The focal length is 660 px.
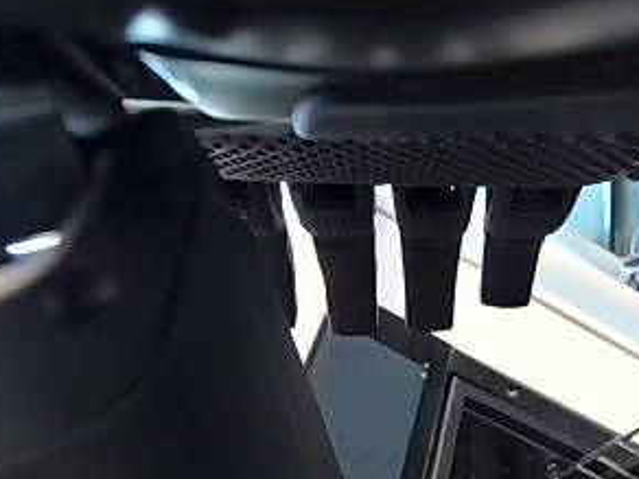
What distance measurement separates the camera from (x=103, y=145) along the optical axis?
5.9cm

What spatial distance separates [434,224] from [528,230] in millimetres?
21

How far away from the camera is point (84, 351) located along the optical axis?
0.05 metres

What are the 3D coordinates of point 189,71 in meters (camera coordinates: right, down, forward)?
(-0.011, -0.015, 0.061)

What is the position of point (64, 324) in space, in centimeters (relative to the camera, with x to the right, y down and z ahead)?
(-1.9, 0.7, 5.3)

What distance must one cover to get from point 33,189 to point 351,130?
2.8 cm

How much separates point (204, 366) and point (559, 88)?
4.1cm

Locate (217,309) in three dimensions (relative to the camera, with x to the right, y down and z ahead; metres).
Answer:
(-0.009, 0.007, 0.063)

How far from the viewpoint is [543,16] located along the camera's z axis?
0.176ft

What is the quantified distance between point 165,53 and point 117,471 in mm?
35

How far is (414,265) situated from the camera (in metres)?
0.15

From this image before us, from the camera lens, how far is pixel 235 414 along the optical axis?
0.06 metres

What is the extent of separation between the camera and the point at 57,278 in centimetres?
5.3

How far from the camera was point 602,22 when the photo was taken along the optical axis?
0.177ft

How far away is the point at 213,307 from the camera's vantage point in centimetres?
6.2

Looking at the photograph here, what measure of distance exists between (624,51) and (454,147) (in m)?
0.03

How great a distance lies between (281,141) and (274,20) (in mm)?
27

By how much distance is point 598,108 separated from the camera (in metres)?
0.06
